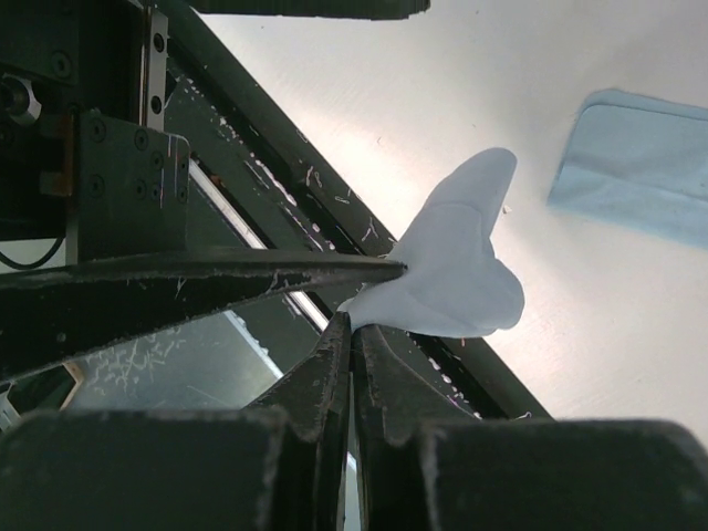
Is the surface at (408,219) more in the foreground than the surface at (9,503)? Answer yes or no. no
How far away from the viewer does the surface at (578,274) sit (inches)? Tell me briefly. The depth is 11.4 inches.
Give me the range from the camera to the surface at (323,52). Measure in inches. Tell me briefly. It's 12.7 inches away.
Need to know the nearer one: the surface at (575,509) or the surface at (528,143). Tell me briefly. The surface at (575,509) sits closer.
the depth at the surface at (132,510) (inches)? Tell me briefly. About 1.2 inches from the camera.
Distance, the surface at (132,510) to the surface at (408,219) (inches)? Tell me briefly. approx 12.0 inches
